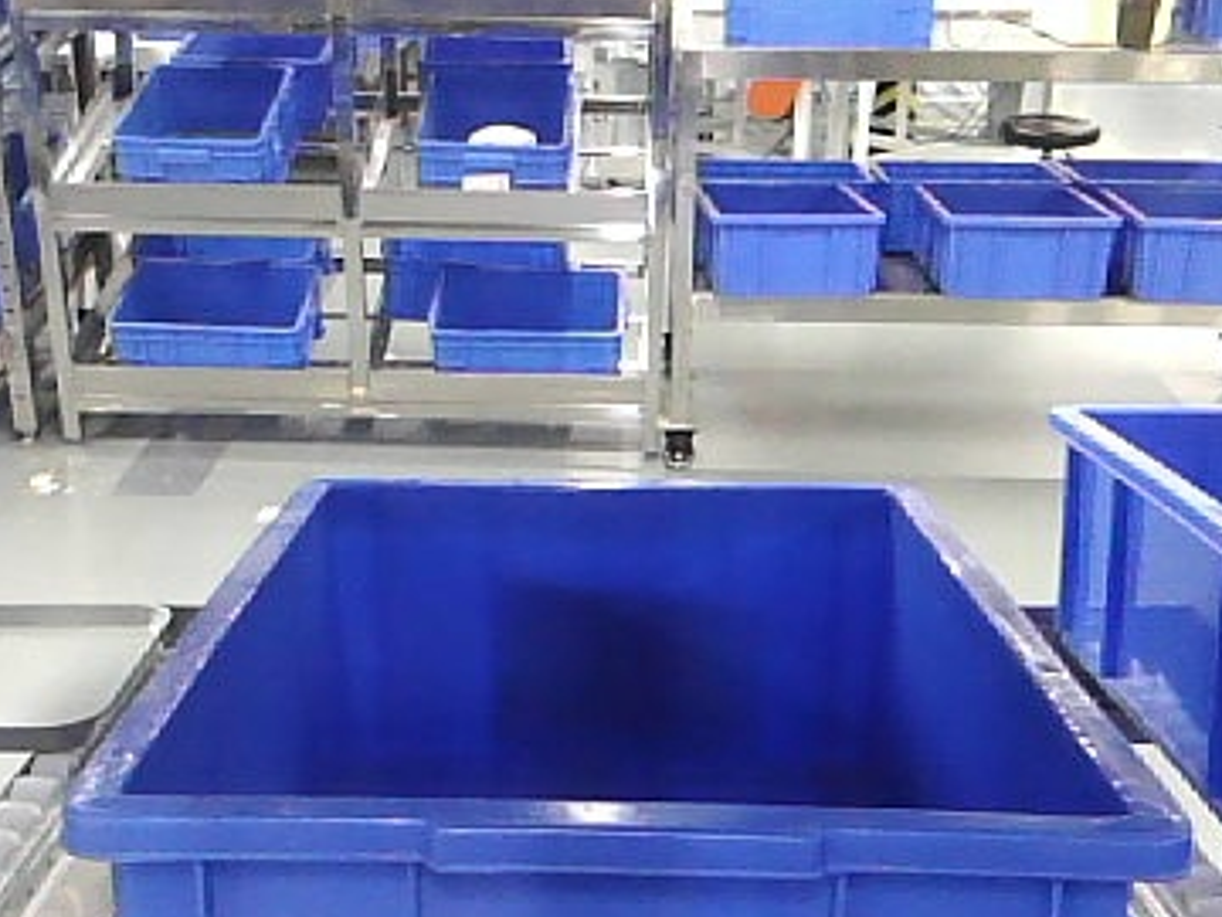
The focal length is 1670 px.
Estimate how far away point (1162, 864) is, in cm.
51.5
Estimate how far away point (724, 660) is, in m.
0.975
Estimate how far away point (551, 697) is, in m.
0.985
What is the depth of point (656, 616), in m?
0.974
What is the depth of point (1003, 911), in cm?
53.4
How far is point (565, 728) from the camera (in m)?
0.994
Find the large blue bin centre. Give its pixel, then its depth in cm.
(497, 854), 51.0 cm
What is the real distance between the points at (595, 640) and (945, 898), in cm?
46.5
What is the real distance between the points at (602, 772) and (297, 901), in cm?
46.0
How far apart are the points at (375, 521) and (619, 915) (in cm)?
46.8
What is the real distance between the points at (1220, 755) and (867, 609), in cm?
20.9
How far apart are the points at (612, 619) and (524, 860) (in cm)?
47.3
